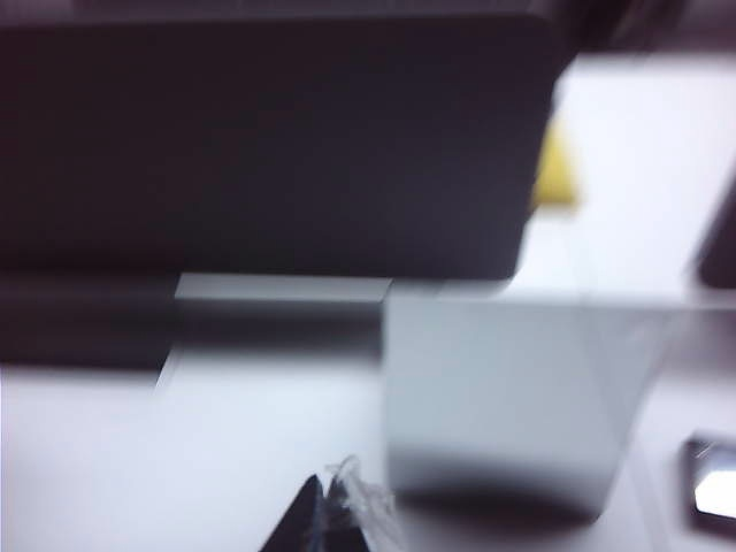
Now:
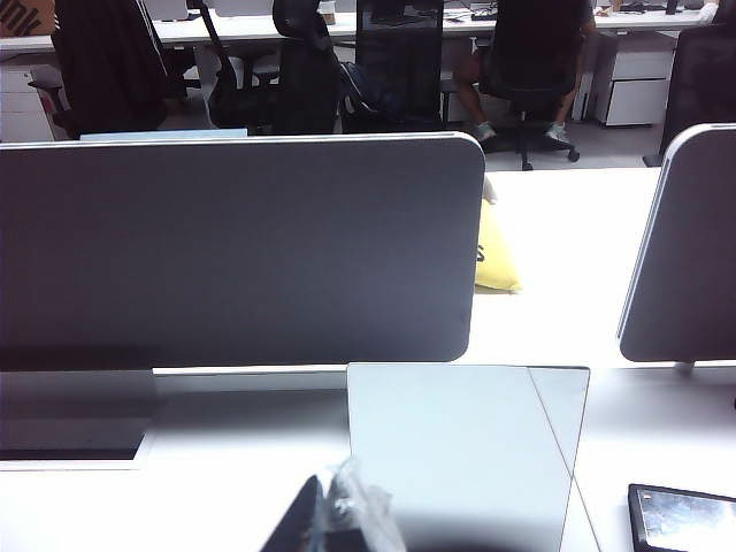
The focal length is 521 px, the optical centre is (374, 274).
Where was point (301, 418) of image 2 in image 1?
[333, 342]
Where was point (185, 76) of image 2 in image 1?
out of view
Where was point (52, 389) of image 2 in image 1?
[76, 302]
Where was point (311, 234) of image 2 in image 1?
[346, 141]
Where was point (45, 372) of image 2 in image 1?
[68, 285]
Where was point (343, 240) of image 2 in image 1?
[383, 150]
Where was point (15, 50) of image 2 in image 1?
out of view
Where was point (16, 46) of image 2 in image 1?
out of view
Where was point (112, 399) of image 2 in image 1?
[138, 315]
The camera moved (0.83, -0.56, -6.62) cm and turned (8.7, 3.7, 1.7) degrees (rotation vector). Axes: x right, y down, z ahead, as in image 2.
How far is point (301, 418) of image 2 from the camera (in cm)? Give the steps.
Same point in image 1: (333, 342)
Lens distortion: small
Corrected for the turn = (333, 342) rotated by (-8.7, -3.7, -1.7) degrees = (300, 427)
Parallax in y = 427 - 418 = 9 px, too small to triangulate
Depth by eye: about 68.8 cm
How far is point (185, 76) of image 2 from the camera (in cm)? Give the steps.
Same point in image 1: out of view, so can't triangulate
Depth by eye: about 364.4 cm
